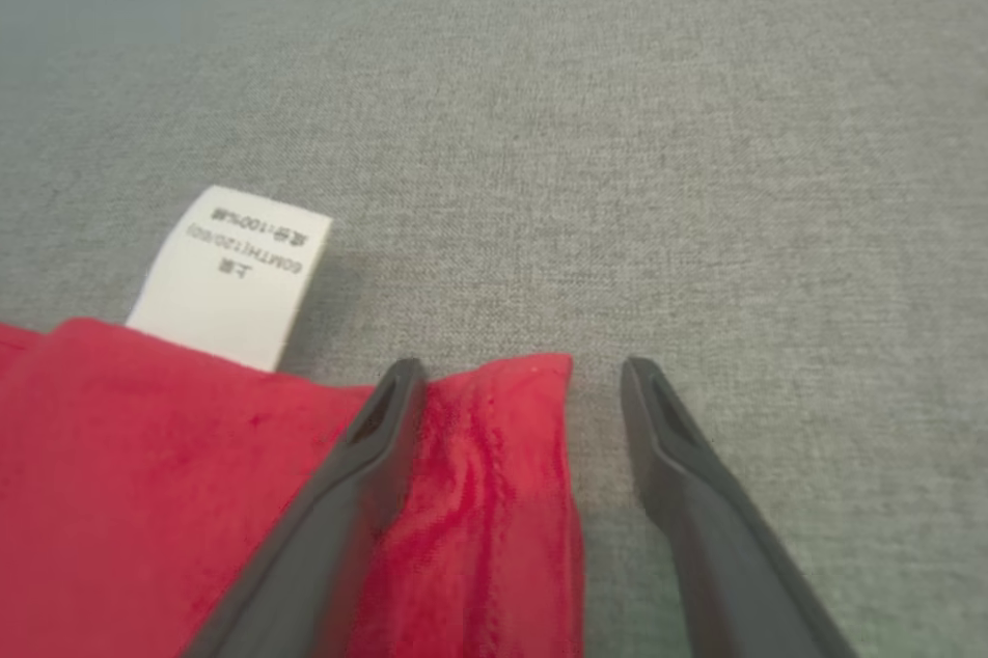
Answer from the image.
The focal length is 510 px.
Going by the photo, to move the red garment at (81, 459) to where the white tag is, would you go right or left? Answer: Right.
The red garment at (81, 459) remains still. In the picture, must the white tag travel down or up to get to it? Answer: Down.
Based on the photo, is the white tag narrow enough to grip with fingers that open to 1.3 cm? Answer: No.
